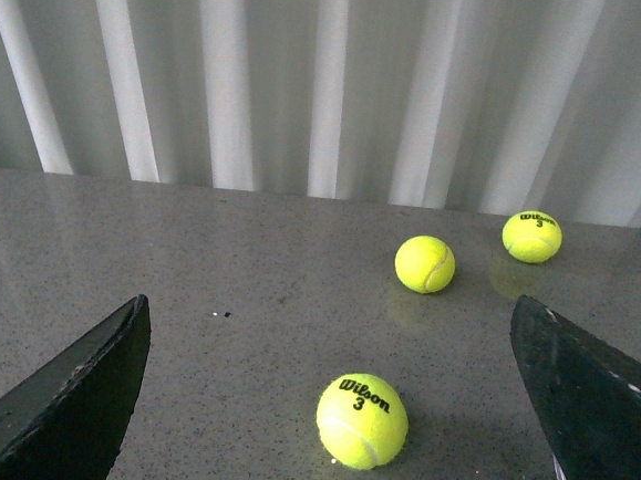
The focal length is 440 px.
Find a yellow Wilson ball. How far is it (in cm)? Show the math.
Position in the image: (363, 421)
Edge pixels: (329, 453), (393, 389)
Size in pixels = √((393 - 329)² + (453 - 389)²) = 91 px
Real size ≈ 6.8 cm
Distance from the camera = focal length × real size / size in pixels = 440 × 6.8 / 91 = 32.9 cm
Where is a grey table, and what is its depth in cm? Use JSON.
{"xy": [210, 282], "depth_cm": 53.5}
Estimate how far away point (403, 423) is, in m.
0.330
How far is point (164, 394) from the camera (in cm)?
39.9
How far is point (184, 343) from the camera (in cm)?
45.3
